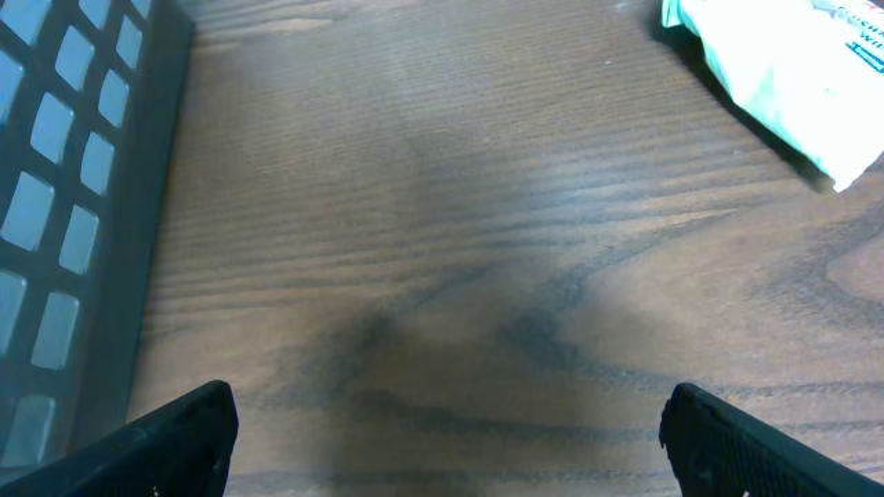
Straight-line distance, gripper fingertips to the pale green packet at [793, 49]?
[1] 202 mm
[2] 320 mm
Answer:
1
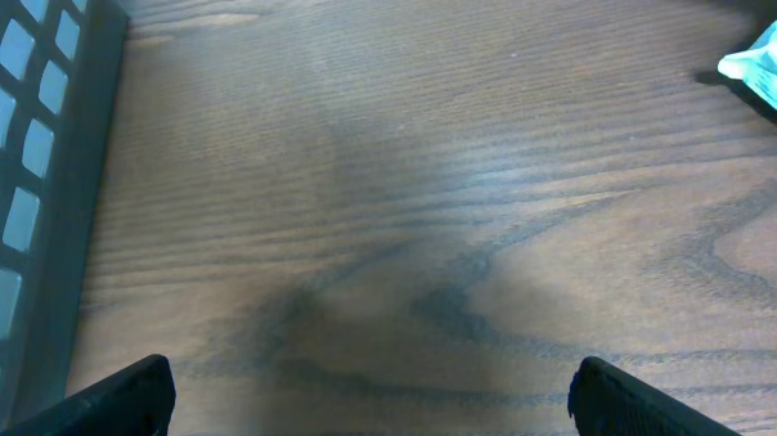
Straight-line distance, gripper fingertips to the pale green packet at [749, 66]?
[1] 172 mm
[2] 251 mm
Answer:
2
